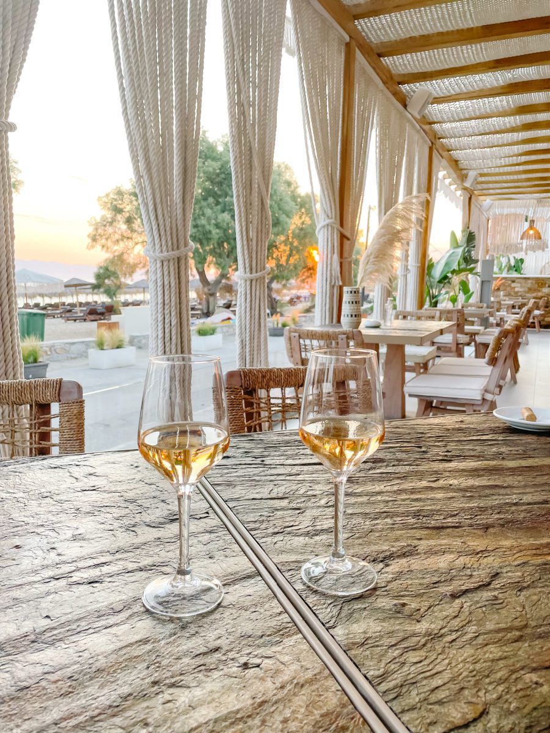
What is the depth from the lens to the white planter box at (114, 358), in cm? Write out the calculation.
Edge pixels: (88, 359), (135, 357)
Real span parallel to the image plane ≈ 22.9 cm
Apparent span = √((135 − 88)² + (359 − 357)²) = 47 px
Focal length ≈ 560 px
Distance = focal length × real span ÷ apparent span = 560 × 22.9 ÷ 47 = 272.9 cm
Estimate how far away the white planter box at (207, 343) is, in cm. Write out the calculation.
Edge pixels: (191, 344), (222, 341)
Real span parallel to the image plane ≈ 18.1 cm
Apparent span = √((222 − 191)² + (344 − 341)²) = 31 px
Distance = focal length × real span ÷ apparent span = 560 × 18.1 ÷ 31 = 327.0 cm
